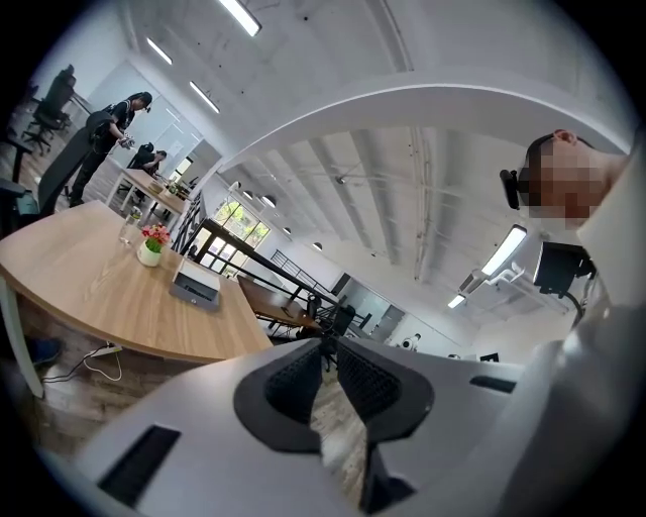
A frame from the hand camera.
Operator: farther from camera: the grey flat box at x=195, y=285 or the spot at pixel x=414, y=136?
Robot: The spot at pixel x=414, y=136
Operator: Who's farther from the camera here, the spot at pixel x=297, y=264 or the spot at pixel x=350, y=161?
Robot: The spot at pixel x=297, y=264
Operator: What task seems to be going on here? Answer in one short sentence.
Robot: Someone seems to be holding or moving a gripper near a table in an office, but it isn't clear what they mean to pick up.
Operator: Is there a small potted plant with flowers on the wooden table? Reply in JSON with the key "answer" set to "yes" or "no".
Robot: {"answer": "yes"}
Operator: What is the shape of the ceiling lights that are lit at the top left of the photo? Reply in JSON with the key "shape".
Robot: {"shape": "long thin rectangle"}
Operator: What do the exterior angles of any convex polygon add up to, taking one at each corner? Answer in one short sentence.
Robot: They add up to 360 degrees.
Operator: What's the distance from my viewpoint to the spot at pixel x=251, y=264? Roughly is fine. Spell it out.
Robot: Seven hundred thirty centimetres
